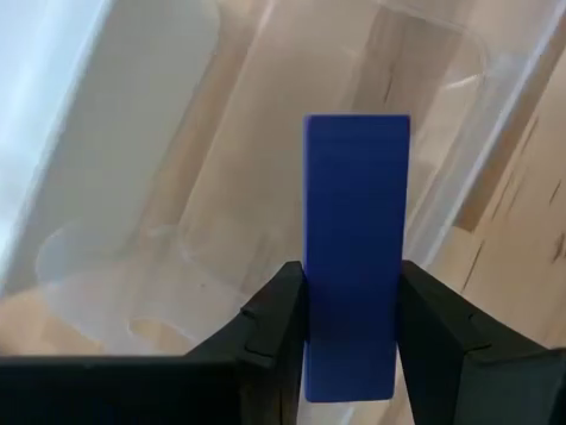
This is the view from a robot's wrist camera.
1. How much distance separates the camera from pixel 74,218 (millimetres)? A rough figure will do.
265 mm
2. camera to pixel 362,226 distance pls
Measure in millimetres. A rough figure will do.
89 mm
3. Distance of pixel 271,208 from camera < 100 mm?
No
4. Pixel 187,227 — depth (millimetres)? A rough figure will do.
237 mm
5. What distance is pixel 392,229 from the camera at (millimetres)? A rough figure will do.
88 mm
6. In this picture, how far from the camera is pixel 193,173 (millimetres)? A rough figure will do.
234 mm
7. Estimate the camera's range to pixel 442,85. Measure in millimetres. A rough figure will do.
184 mm
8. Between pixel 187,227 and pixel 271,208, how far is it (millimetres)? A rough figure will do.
56 mm
